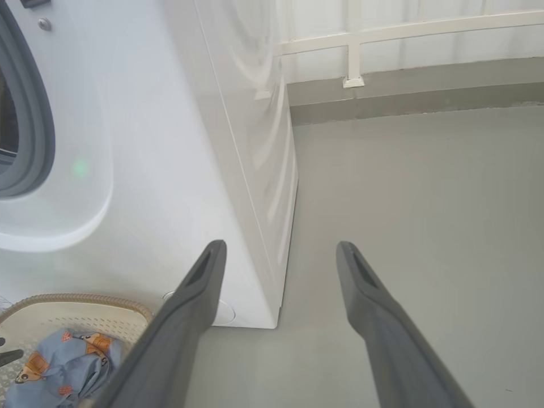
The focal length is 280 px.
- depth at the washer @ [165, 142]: 22.9 centimeters
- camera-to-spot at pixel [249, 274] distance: 33.3 centimeters
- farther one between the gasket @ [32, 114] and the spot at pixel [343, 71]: The spot at pixel [343, 71]
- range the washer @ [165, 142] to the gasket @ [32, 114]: 13.4 centimeters
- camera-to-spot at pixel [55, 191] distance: 31.6 centimeters
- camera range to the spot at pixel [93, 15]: 17.7 centimeters
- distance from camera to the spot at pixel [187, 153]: 23.3 centimeters
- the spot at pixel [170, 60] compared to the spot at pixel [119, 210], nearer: The spot at pixel [170, 60]
